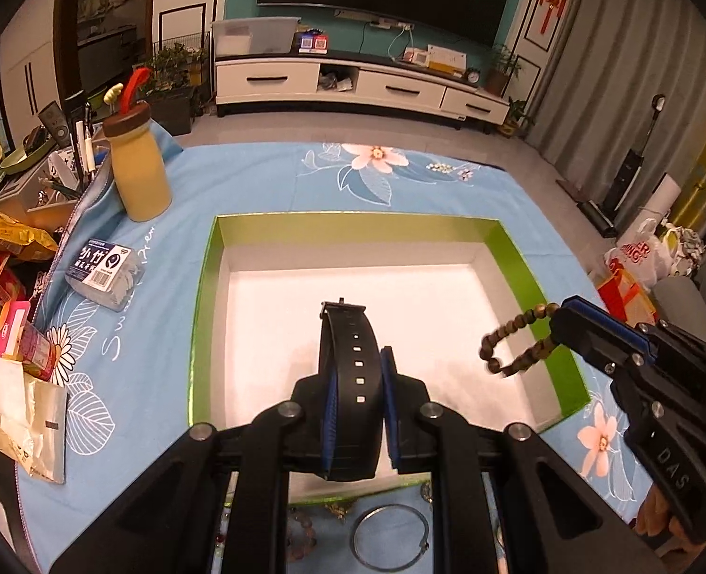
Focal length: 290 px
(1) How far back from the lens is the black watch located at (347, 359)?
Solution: Approximately 106 millimeters
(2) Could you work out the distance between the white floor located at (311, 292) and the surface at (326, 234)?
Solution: Approximately 56 millimeters
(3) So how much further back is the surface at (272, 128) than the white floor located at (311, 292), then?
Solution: Approximately 1104 millimeters
